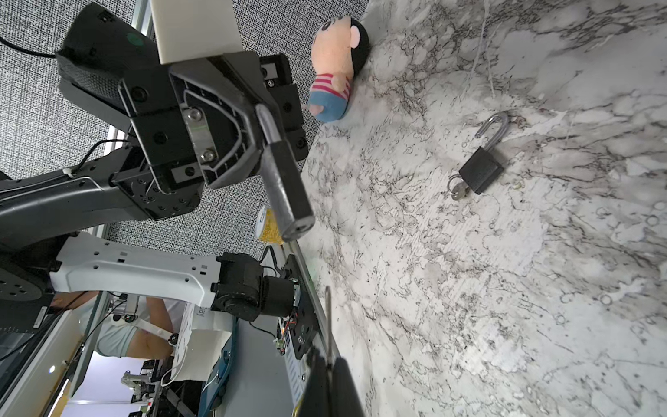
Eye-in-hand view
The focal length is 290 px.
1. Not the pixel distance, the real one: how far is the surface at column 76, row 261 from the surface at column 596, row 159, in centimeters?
54
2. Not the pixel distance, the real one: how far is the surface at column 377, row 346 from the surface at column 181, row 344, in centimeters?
77
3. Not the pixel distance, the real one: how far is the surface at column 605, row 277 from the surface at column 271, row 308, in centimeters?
43
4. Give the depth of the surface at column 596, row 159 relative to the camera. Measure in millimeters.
188
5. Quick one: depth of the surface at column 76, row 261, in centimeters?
37
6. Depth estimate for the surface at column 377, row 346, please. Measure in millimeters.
321
